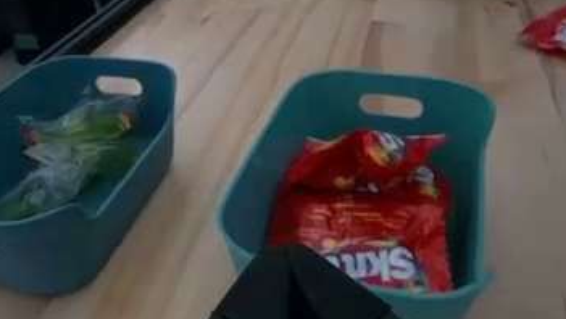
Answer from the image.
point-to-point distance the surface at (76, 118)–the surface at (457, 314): 22.9 cm
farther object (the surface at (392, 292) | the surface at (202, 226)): The surface at (202, 226)
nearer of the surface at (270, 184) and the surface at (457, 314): The surface at (457, 314)
